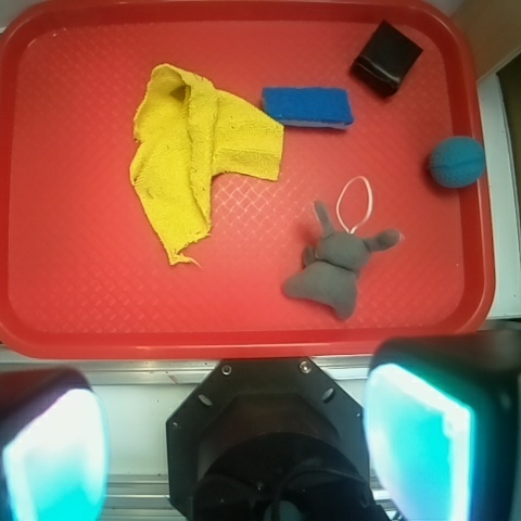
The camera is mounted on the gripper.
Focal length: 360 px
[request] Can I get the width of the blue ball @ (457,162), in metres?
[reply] 0.040
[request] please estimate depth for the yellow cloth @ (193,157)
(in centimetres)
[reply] 26.9
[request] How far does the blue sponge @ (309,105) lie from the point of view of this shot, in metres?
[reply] 0.278
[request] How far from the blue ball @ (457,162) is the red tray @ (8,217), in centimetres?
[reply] 36.1
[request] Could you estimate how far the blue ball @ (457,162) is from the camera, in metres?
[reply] 0.265
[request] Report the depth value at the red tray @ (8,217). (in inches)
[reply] 11.3
